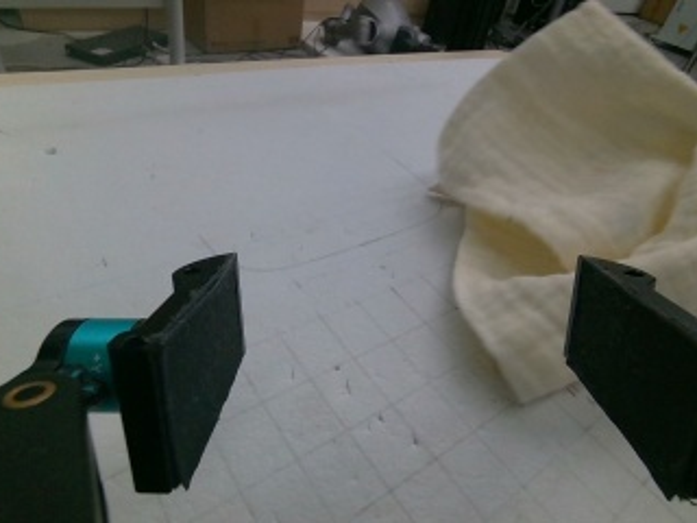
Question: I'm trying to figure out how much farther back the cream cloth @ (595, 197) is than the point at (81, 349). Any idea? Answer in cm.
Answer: About 15.0 centimeters.

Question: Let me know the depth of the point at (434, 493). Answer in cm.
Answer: About 15.1 centimeters.

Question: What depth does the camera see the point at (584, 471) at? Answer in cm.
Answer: About 16.5 centimeters.

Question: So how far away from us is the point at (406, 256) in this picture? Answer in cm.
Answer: About 24.3 centimeters.

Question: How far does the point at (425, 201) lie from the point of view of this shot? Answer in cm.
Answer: About 28.7 centimeters.

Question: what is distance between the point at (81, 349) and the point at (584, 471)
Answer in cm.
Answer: About 16.7 centimeters.

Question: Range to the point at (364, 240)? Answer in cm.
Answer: About 24.7 centimeters.

